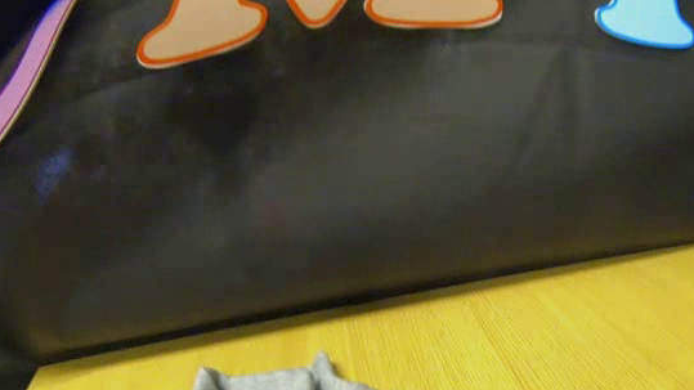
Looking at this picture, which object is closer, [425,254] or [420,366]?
[420,366]

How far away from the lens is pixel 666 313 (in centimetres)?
31.8

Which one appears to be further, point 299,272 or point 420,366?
point 299,272

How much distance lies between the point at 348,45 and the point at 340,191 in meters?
0.160

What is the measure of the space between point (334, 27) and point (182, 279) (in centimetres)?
31.7

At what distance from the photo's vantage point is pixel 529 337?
0.333 metres

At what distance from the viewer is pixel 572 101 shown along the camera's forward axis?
1.304 feet

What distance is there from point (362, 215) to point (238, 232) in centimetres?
13.0

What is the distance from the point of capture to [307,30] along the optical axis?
36.8 cm

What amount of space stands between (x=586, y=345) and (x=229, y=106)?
1.400ft

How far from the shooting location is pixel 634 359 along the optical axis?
0.871 feet

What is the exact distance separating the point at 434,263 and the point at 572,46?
12.34 inches

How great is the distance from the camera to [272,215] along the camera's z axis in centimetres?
41.7

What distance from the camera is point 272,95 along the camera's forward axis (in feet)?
1.265

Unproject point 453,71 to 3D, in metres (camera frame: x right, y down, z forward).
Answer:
(0.090, -0.140, 0.384)

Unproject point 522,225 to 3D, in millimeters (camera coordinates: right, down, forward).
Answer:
(197, 37, 436)

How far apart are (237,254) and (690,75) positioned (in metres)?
0.604

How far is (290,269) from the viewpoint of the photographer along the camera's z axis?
43.3cm

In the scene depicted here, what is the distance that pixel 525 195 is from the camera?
16.69 inches

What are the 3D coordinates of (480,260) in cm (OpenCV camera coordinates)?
(15.2, 8.4, 44.5)
